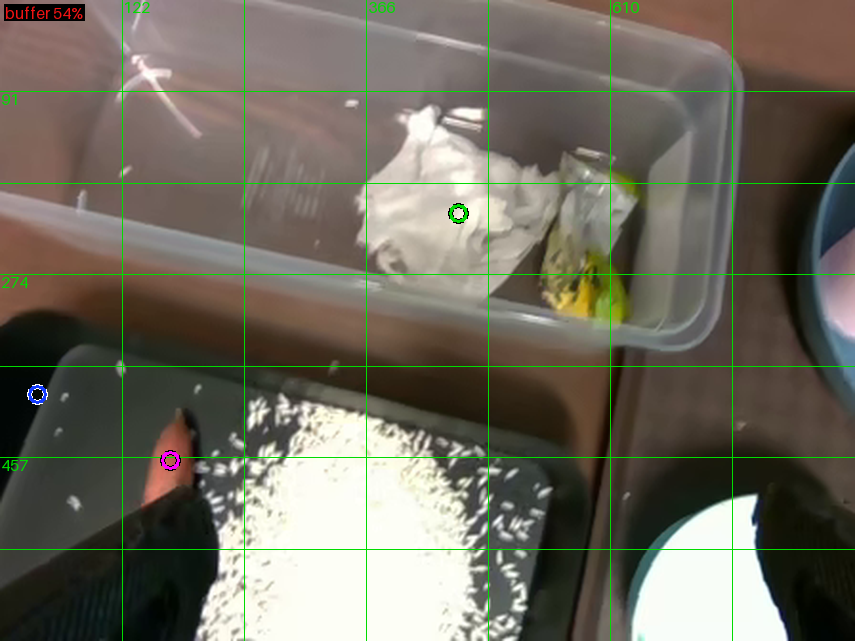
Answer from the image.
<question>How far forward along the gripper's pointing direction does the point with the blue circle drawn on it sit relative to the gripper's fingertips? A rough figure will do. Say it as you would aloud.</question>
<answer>one hundred seventy-one millimetres</answer>
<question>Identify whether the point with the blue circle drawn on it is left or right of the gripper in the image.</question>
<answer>left</answer>
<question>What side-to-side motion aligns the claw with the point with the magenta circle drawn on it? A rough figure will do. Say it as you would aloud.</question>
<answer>one hundred forty millimetres to the left</answer>
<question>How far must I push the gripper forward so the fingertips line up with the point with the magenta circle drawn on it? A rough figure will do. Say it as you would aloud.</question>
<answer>one hundred forty-seven millimetres</answer>
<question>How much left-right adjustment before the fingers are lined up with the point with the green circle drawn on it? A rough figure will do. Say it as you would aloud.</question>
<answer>nine millimetres to the left</answer>
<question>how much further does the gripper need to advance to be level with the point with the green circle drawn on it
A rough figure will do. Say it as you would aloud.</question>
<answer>one hundred seventy-one millimetres</answer>
